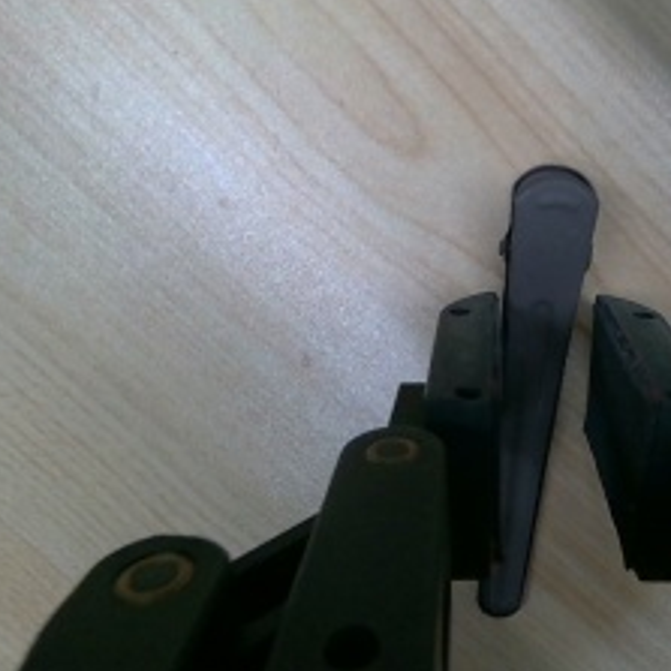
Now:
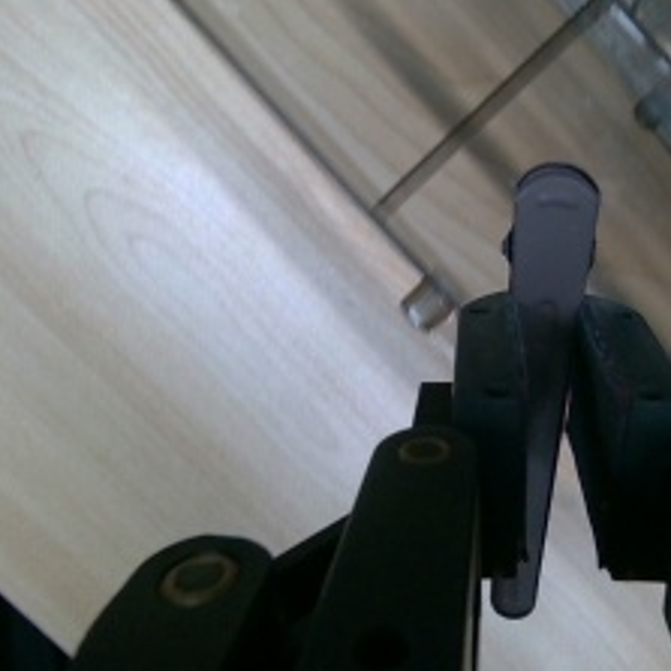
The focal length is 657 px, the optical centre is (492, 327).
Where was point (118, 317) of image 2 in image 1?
out of view
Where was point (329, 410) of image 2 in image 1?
[403, 63]
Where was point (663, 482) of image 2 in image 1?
on the gripper
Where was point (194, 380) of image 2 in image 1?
[95, 12]
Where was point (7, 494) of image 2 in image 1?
out of view
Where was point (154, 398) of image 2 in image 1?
[13, 62]
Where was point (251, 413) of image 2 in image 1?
[228, 82]
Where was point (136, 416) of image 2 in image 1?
out of view
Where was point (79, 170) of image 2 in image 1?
out of view
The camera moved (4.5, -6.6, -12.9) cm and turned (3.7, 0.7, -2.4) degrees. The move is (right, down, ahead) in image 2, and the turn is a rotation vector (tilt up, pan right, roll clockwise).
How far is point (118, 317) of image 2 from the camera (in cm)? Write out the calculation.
Match in image 1: out of view, so can't triangulate
Depth by eye ~ 23.4 cm
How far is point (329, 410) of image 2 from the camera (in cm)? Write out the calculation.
Match in image 1: (403, 63)
Lens distortion: small
Corrected for the turn = (403, 63) rotated by (-3.7, -0.7, 2.4) degrees = (407, 107)
Disparity in y = 107 - 410 = -303 px
Pixels from centre = 107 - 327 = -220 px
Depth = (focal length * move down - pixels from centre * move ahead) / disparity = (657 * (-6.6) - (-220) * (-12.9)) / (-303) = (-4336.2 - 2838) / (-303) = -7174.2 / (-303) = 23.7 cm
